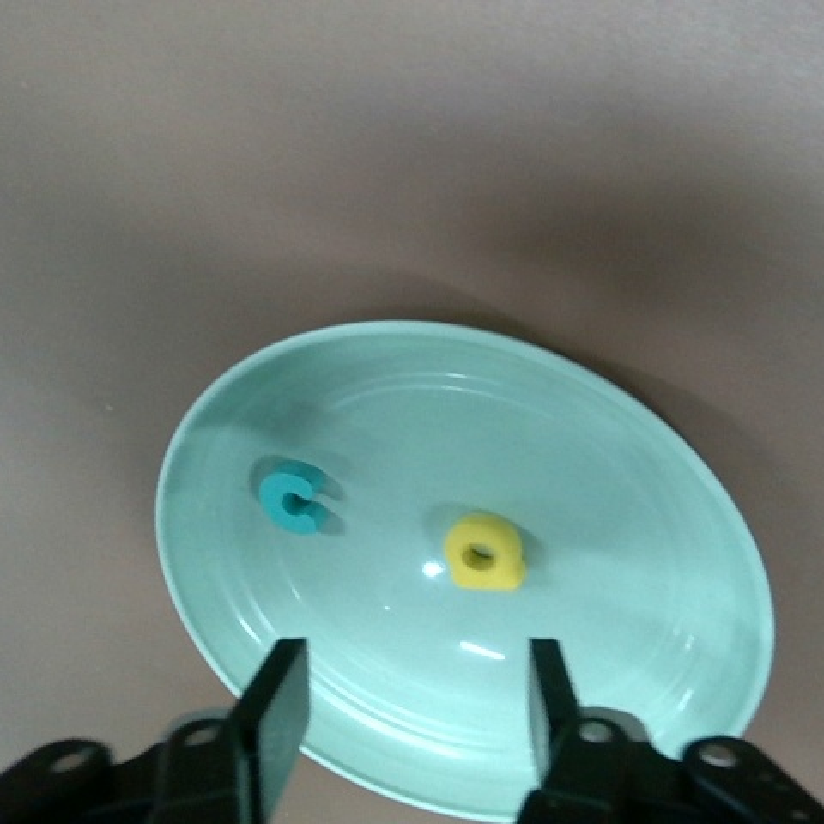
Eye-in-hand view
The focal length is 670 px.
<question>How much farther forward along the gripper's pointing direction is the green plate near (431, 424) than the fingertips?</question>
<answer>45 mm</answer>
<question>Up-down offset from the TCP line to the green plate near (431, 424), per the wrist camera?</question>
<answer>up: 57 mm</answer>
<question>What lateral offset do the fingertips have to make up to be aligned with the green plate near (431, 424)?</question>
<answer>right: 2 mm</answer>
